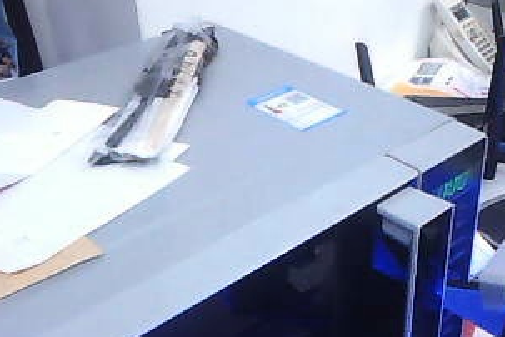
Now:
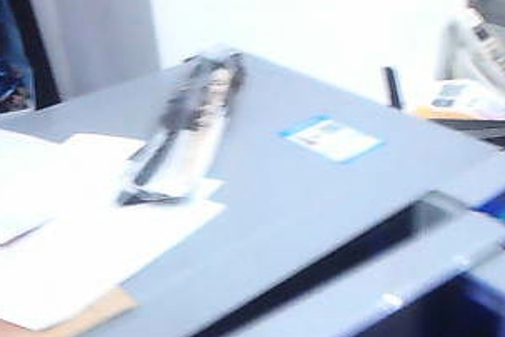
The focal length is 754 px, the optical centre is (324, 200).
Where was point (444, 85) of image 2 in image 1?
[422, 64]
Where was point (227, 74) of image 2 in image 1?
[200, 45]
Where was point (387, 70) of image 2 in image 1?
[359, 46]
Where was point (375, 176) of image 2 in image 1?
[333, 142]
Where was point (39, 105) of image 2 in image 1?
[21, 74]
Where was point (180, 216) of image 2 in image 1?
[148, 175]
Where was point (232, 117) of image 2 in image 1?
[203, 86]
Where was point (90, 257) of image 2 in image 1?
[62, 211]
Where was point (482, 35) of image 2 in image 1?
[460, 15]
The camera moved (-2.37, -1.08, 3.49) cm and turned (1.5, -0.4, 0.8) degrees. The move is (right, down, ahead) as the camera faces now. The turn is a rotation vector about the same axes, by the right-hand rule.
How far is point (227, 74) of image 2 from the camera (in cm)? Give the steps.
Match in image 1: (200, 45)
Lens distortion: small
With the camera's turn undone = (200, 45) rotated by (-1.5, 0.4, -0.8) degrees = (204, 67)
Disparity in x = 204 - 227 = -23 px
Pixels from centre = 204 - 324 = -120 px
Depth = (focal length * move right - pixels from centre * move ahead) / disparity = (754 * (-2.37) - (-120) * 3.49) / (-23) = (-1786.98 - (-418.8)) / (-23) = -1368.18 / (-23) = 59.5 cm
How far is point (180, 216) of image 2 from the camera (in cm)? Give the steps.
Match in image 1: (148, 175)
Lens distortion: small
With the camera's turn undone = (148, 175) rotated by (-1.5, 0.4, -0.8) degrees = (153, 197)
Disparity in x = 153 - 180 = -27 px
Pixels from centre = 153 - 324 = -171 px
Depth = (focal length * move right - pixels from centre * move ahead) / disparity = (754 * (-2.37) - (-171) * 3.49) / (-27) = (-1786.98 - (-596.79)) / (-27) = -1190.19 / (-27) = 44.1 cm
